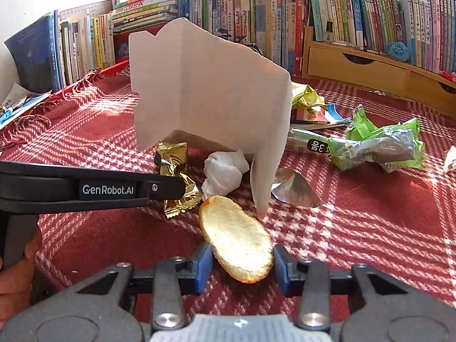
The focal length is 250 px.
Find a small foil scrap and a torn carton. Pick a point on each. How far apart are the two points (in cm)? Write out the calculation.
Small foil scrap: at (290, 188), depth ≈ 21.7 cm
Torn carton: at (208, 93), depth ≈ 20.1 cm
Difference in the image plane ≈ 10.8 cm
Depth difference = 21.7 - 20.1 = 1.6 cm
Distance = sqrt(difference in the image plane^2 + depth difference^2) = sqrt(10.8^2 + 1.6^2) = 10.9 cm
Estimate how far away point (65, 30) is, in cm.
42.7
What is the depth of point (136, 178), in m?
0.119
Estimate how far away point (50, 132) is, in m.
0.346
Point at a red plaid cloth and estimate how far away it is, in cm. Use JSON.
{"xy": [437, 231], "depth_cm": 18.1}
